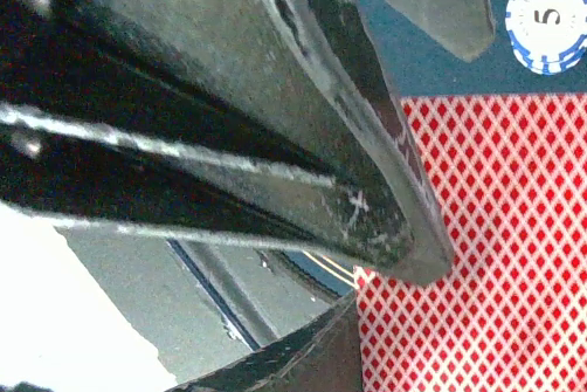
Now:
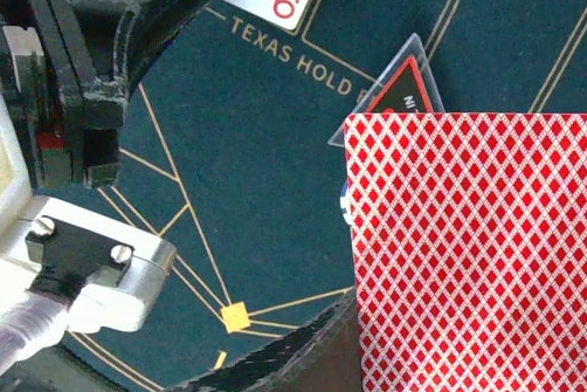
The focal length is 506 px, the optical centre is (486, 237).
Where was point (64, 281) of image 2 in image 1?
moved
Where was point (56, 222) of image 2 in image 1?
moved
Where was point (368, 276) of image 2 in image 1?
moved
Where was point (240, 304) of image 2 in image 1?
hidden
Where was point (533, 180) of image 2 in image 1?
moved
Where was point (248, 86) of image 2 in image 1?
out of view
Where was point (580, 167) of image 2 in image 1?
moved
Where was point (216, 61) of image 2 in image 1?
out of view
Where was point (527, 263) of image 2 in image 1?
moved
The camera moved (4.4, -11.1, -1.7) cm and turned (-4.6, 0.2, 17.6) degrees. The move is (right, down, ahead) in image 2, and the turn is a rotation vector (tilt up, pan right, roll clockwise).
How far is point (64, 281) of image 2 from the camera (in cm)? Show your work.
Match in image 1: it moved, so can't triangulate
Depth by eye ~ 14.1 cm
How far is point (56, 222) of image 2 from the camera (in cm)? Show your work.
Match in image 1: it moved, so can't triangulate
Depth by eye ~ 14.4 cm
